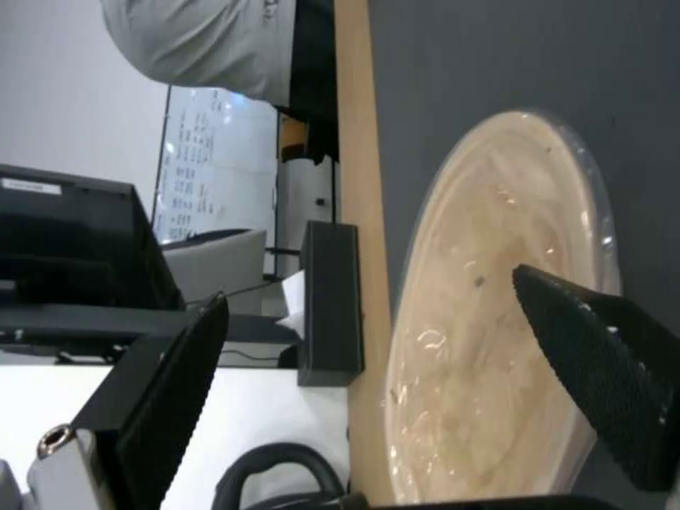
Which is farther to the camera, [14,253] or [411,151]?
[14,253]

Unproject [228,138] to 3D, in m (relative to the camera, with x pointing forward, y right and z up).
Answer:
(2.886, -0.945, 0.766)

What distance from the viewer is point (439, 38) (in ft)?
1.26

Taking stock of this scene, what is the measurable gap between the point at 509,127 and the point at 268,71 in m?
1.13

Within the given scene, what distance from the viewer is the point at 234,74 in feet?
3.81

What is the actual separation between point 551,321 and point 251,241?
1.70 m

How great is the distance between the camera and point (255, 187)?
2851 millimetres

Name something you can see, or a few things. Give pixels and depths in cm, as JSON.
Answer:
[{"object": "bowl", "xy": [496, 311], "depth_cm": 22.4}]

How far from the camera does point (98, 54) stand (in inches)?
109.27

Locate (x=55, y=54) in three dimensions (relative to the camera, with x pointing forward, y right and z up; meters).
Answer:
(2.689, -2.260, 1.220)

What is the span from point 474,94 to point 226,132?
2886 millimetres

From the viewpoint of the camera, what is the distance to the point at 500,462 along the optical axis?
0.19 m

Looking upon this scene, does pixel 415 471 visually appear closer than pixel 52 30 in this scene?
Yes

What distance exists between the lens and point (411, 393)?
0.885ft

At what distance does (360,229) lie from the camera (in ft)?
2.09

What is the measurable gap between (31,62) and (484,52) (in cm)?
356.8

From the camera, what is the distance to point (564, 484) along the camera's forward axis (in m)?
0.14

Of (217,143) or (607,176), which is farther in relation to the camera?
(217,143)
